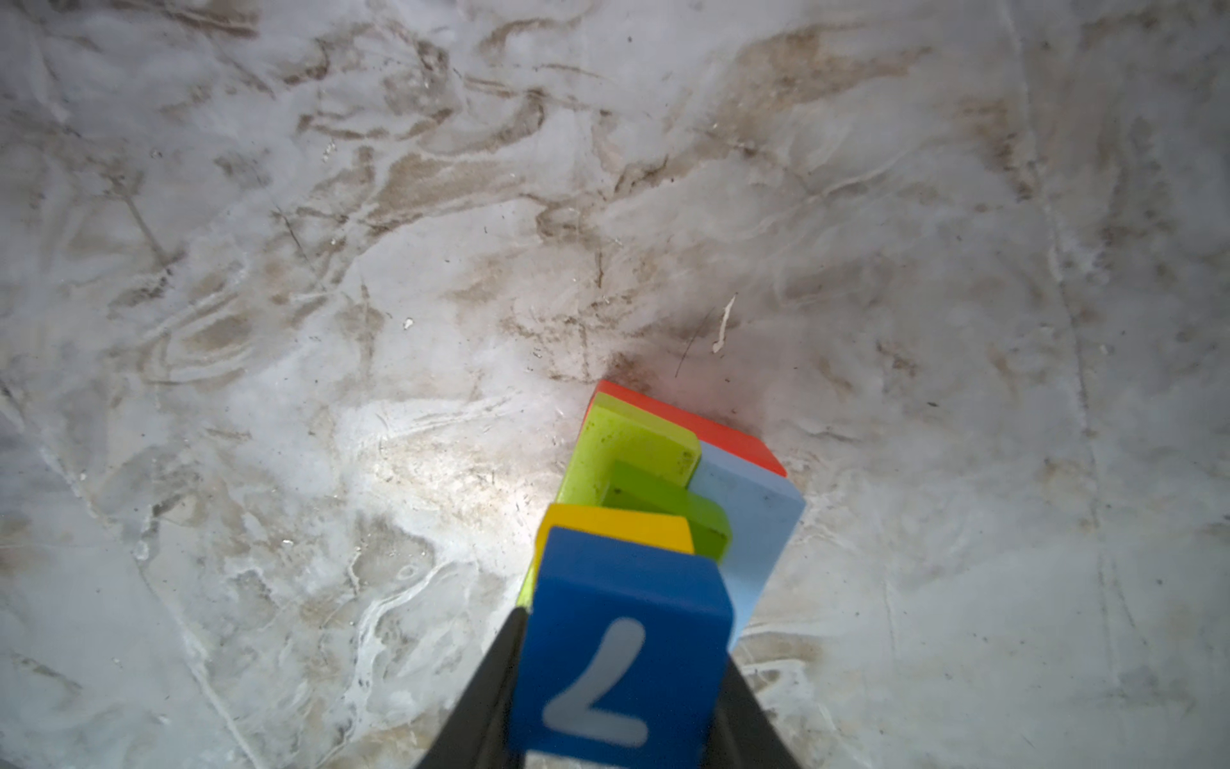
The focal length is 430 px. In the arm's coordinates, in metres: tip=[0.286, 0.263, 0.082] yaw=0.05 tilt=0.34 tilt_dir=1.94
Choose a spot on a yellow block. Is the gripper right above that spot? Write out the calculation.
Yellow block: pixel (655, 530)
Going straight down, the gripper lands at: (600, 627)
Error right in the picture ≈ 0.011 m
Error up in the picture ≈ 0.024 m
Picture right, in the arm's axes = (cos(yaw), sin(yaw)) = (cos(0.05), sin(0.05)) = (0.999, 0.050)
Picture up, in the arm's axes = (-sin(yaw), cos(yaw)) = (-0.050, 0.999)
Move = error right × picture right + error up × picture up = 0.011 × (0.999, 0.050) + 0.024 × (-0.050, 0.999) = (0.010, 0.025) m
New position = tip + move = (0.286, 0.263) + (0.010, 0.025) = (0.296, 0.288) m
Distance to move = √(0.010² + 0.025²) = 0.027 m
Lined up (within 0.02 m)? 0.027 ≥ 0.02, so no
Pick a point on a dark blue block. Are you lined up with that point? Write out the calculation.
Dark blue block: pixel (621, 668)
Going straight down, the gripper lands at: (600, 627)
Error right in the picture ≈ 0.007 m
Error up in the picture ≈ 0.014 m (measured parallel to the ground, though from here the point appears below the landing spot)
Picture right, in the arm's axes = (cos(yaw), sin(yaw)) = (cos(0.05), sin(0.05)) = (0.999, 0.050)
Picture up, in the arm's axes = (-sin(yaw), cos(yaw)) = (-0.050, 0.999)
Move = error right × picture right + error up × picture up = 0.007 × (0.999, 0.050) + 0.014 × (-0.050, 0.999) = (0.006, 0.014) m
New position = tip + move = (0.286, 0.263) + (0.006, 0.014) = (0.292, 0.277) m
Distance to move = √(0.006² + 0.014²) = 0.015 m
Lined up (within 0.02 m)? 0.015 < 0.02, so yes
